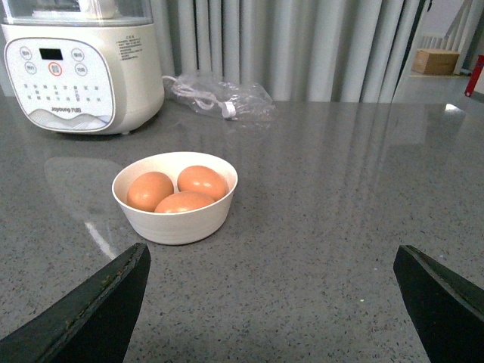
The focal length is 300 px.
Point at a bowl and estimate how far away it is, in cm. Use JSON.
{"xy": [185, 227], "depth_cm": 25.8}
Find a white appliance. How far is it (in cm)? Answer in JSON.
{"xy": [83, 57], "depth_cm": 40.7}
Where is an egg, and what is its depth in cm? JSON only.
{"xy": [152, 187], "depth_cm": 29.0}
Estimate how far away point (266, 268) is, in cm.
25.8
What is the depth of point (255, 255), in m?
0.270
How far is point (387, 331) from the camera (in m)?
0.208
